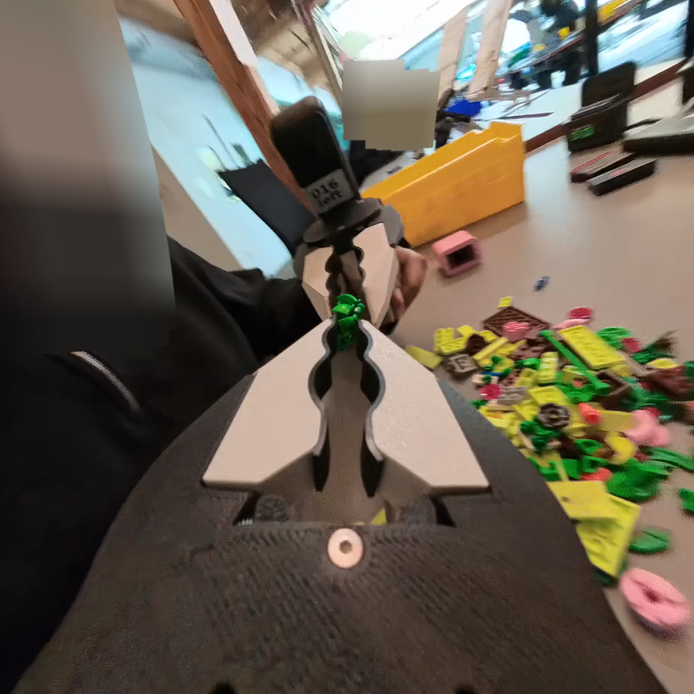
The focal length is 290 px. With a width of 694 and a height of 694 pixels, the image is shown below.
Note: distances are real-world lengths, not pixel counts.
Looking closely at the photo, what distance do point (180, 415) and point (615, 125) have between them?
0.718 metres

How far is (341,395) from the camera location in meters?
0.304

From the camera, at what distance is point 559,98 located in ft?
2.719

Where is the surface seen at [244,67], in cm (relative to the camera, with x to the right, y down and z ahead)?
(-52.6, -143.8, 149.9)

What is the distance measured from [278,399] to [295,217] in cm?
151.2

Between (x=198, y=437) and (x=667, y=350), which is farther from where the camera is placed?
(x=667, y=350)

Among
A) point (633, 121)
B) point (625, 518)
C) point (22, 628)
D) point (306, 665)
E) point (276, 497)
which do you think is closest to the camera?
point (306, 665)

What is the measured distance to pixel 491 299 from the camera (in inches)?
12.03

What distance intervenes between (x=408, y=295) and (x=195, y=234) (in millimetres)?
4566

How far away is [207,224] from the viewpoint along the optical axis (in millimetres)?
3928

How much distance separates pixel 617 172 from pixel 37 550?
63.3 cm

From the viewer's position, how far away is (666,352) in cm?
17.9

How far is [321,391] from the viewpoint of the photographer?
104mm

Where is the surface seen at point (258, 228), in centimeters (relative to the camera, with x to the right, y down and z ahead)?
(-149.0, -198.7, 488.8)

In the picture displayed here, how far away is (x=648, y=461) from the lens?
0.141m

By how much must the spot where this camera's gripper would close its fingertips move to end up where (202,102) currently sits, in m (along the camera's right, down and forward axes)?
(-2.228, -3.750, 4.330)

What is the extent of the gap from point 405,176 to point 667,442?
0.635 metres

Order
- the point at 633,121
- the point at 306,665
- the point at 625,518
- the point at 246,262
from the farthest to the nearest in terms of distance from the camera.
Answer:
the point at 246,262 → the point at 633,121 → the point at 625,518 → the point at 306,665

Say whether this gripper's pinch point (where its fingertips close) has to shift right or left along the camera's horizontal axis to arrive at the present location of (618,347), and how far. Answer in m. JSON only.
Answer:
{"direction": "right", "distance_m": 0.177}

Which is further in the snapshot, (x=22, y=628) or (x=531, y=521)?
(x=22, y=628)

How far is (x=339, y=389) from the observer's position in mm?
313

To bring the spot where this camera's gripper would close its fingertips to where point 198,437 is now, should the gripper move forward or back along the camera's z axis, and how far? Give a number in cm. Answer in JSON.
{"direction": "back", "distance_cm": 7.9}

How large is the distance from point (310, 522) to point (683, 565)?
18.9 centimetres

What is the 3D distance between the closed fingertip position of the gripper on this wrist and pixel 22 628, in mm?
244

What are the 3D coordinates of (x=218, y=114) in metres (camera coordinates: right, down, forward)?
(-2.102, -3.822, 4.777)

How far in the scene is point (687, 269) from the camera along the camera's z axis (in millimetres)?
218

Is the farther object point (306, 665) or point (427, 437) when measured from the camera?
point (427, 437)
